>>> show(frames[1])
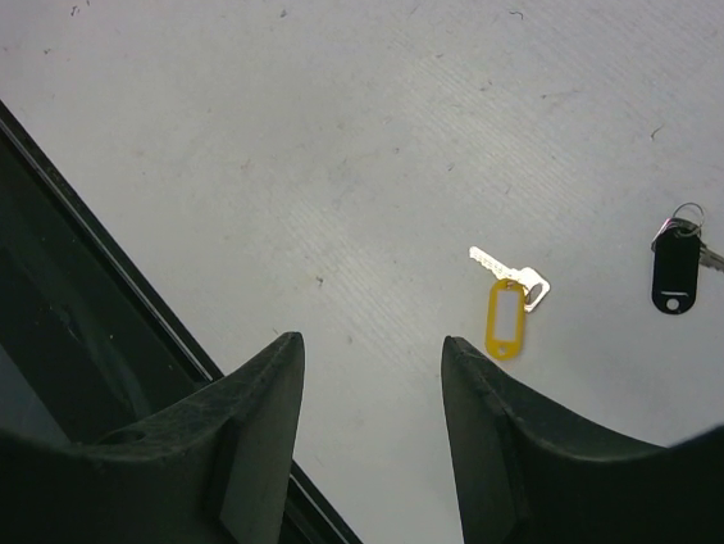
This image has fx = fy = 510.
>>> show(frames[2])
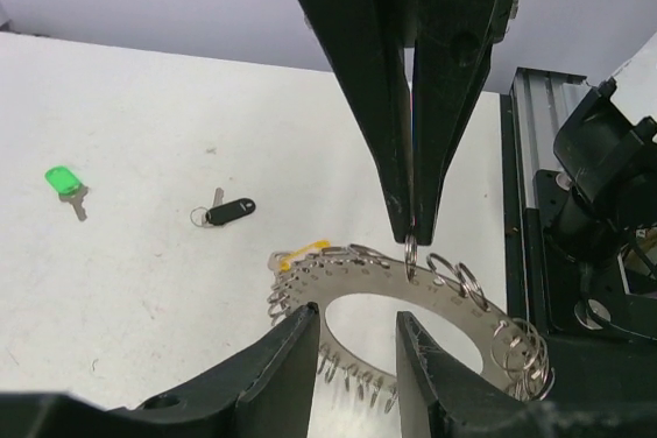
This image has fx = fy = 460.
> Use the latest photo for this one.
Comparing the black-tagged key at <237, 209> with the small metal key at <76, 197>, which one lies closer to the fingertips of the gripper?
the black-tagged key
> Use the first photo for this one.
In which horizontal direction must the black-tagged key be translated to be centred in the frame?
left
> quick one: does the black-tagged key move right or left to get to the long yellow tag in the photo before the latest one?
left
